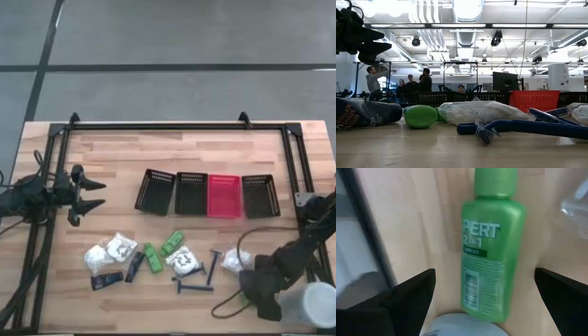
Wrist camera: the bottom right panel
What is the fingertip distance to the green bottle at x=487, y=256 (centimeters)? Estimated at 3 centimeters.
